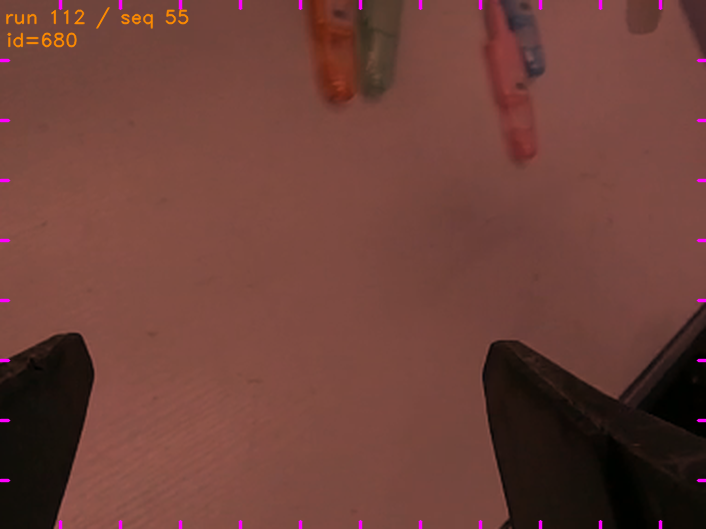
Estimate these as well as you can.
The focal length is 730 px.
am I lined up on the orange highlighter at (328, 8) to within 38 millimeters no
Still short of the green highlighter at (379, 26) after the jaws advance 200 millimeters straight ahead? yes
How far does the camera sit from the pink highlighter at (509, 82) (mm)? ~479 millimeters
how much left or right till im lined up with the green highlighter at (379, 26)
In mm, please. right: 44 millimeters
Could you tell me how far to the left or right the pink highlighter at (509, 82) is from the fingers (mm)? right: 135 millimeters
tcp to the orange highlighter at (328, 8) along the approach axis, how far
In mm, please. ~288 millimeters
